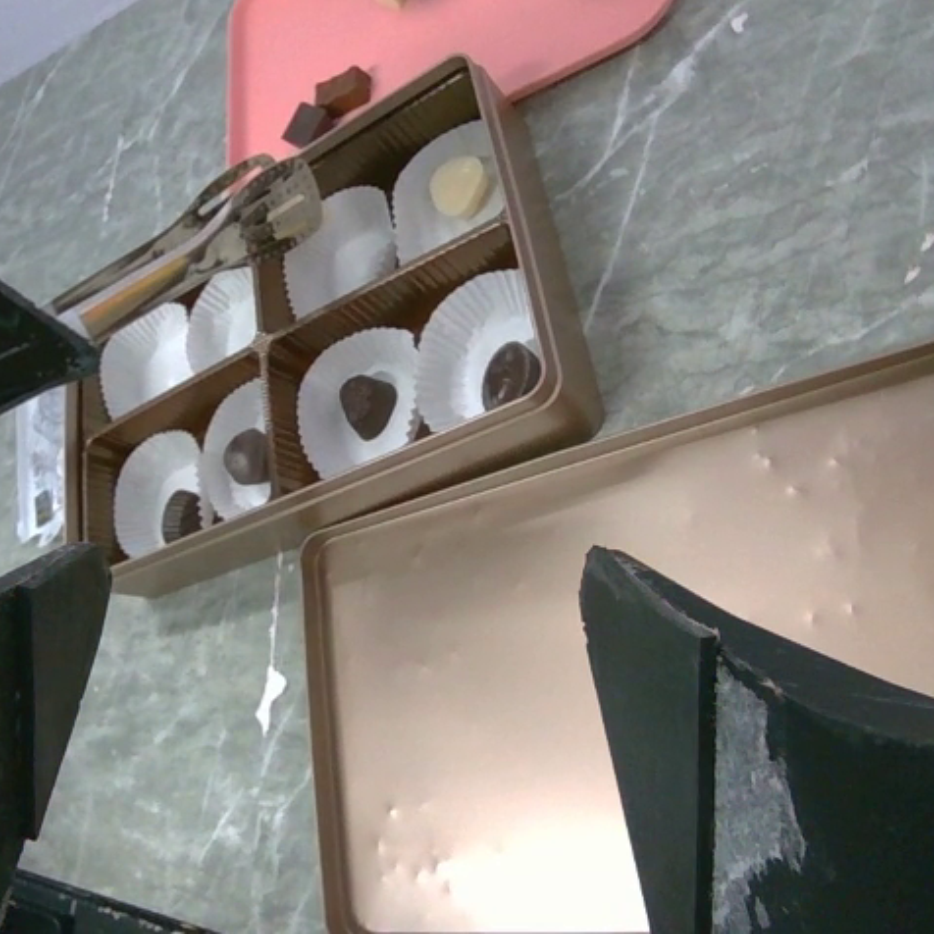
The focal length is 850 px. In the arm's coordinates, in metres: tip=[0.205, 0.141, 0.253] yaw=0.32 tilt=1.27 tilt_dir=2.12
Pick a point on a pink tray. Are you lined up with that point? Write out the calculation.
Pink tray: at (534, 36)
Going straight down, the gripper lands at: (730, 665)
Offset right in the picture ≈ -0.059 m
Offset up in the picture ≈ 0.344 m
Picture right, in the arm's axes = (cos(yaw), sin(yaw)) = (cos(0.32), sin(0.32)) = (0.949, 0.315)
Picture up, in the arm's axes = (-sin(yaw), cos(yaw)) = (-0.315, 0.949)
Move = offset right × picture right + offset up × picture up = -0.059 × (0.949, 0.315) + 0.344 × (-0.315, 0.949) = (-0.164, 0.308) m
New position = tip + move = (0.205, 0.141) + (-0.164, 0.308) = (0.041, 0.449) m
Length of the move = √((-0.164)² + 0.308²) = 0.349 m
Lined up (within 0.02 m)? 0.349 ≥ 0.02, so no
